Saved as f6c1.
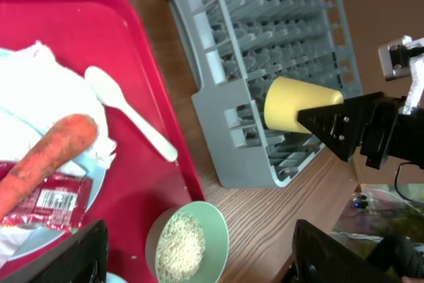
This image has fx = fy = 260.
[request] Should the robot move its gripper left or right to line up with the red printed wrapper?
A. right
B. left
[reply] B
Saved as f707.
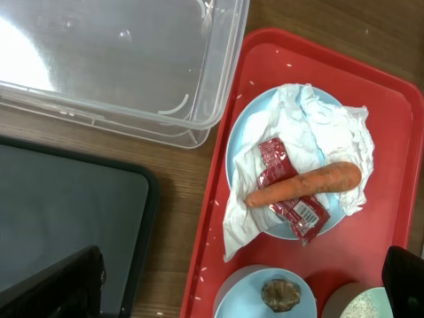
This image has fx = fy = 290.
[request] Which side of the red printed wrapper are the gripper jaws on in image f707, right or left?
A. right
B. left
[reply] B
